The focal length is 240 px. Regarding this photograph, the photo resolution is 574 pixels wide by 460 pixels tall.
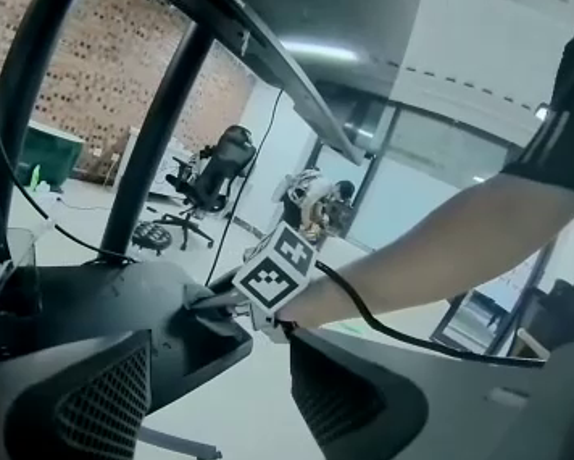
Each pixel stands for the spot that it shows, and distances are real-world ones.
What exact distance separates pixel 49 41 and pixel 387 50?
0.696 meters

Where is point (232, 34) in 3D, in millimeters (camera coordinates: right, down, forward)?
(-49, -217, 219)

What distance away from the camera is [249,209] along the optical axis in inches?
149.73

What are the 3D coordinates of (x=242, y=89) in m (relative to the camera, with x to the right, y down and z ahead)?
(-0.627, -2.262, 3.519)

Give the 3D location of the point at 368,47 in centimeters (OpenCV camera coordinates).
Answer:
(18.8, -37.0, 43.9)

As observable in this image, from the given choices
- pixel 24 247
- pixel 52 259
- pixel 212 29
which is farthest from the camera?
pixel 52 259

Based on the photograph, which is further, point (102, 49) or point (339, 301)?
point (102, 49)

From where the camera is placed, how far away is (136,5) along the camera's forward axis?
170.0cm

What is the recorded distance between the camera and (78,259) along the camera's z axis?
1.118 metres

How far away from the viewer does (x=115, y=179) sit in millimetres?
2552

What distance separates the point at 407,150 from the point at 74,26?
4.234 meters

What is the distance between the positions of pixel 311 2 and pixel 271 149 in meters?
3.562

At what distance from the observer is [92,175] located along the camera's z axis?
2275mm

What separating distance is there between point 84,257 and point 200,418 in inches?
45.30

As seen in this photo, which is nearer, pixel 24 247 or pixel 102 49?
pixel 24 247

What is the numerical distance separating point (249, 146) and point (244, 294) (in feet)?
6.365

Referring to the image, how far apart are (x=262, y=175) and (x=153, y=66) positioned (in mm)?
2175

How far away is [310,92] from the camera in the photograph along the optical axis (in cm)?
34.4

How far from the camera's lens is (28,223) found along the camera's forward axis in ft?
3.436

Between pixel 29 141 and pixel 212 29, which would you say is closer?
pixel 212 29

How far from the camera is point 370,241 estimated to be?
3407 millimetres

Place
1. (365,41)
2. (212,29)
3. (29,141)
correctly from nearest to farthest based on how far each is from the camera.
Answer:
(212,29)
(365,41)
(29,141)

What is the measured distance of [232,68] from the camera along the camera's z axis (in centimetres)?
319.0
